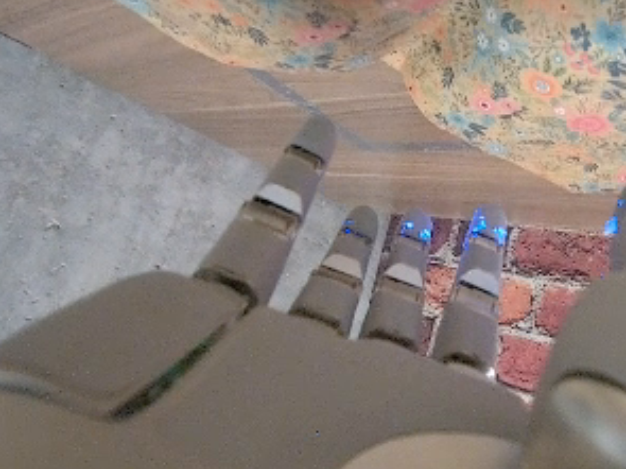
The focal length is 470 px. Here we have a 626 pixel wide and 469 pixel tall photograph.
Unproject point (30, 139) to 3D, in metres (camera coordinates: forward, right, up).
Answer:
(0.510, -0.246, 0.081)

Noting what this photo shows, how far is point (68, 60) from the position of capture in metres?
0.495

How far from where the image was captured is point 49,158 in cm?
52.2

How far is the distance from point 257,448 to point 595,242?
1.924ft

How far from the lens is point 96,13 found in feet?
1.232

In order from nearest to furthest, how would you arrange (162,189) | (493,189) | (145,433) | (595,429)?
(595,429) → (145,433) → (493,189) → (162,189)

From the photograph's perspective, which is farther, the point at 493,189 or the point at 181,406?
the point at 493,189

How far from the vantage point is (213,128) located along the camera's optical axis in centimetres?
57.2

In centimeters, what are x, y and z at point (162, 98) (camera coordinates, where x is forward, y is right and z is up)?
(51.8, -14.0, 12.5)

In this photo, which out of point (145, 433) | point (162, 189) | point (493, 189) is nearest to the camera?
point (145, 433)

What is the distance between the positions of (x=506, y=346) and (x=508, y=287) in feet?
0.239

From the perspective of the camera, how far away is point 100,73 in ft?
1.650

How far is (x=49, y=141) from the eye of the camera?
1.708 ft

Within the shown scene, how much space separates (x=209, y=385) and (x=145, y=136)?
547 mm

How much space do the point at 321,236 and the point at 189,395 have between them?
0.712 m

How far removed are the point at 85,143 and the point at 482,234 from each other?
0.479m

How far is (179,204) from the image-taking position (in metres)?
0.612

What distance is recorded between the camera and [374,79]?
13.24 inches

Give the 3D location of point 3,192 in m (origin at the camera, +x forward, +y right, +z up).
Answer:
(0.501, -0.262, 0.035)

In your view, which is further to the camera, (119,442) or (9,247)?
(9,247)

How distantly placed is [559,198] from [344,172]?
10.38 inches

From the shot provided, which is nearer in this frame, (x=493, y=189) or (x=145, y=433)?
(x=145, y=433)

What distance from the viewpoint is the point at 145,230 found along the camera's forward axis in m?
0.588
